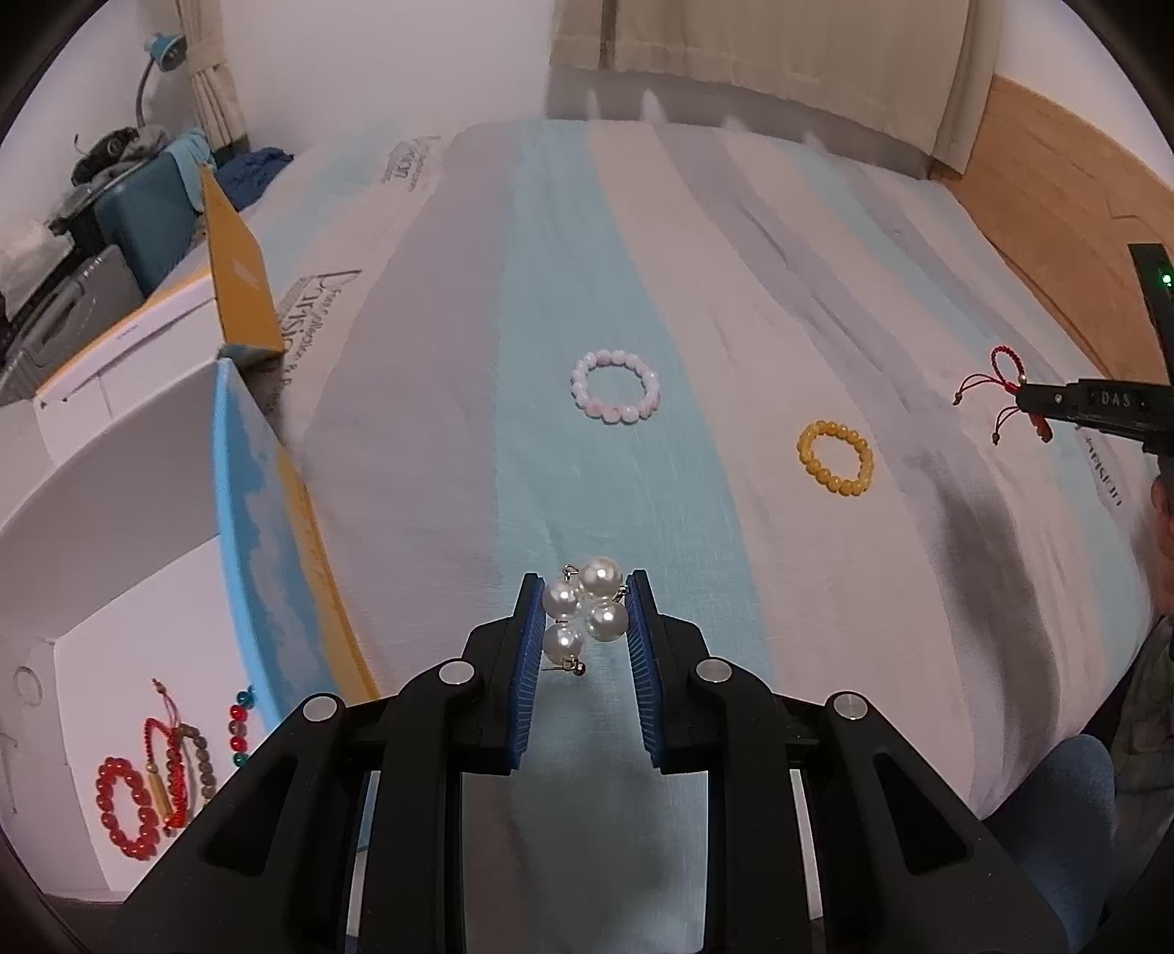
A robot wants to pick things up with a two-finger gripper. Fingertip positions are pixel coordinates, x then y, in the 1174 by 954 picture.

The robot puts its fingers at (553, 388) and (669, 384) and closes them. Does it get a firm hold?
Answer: Yes

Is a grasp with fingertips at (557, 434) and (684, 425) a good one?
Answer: No

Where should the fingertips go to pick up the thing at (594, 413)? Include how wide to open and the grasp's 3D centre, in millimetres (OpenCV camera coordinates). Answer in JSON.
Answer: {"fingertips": [[553, 389], [670, 385]], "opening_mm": 89, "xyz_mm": [22, -72, 330]}

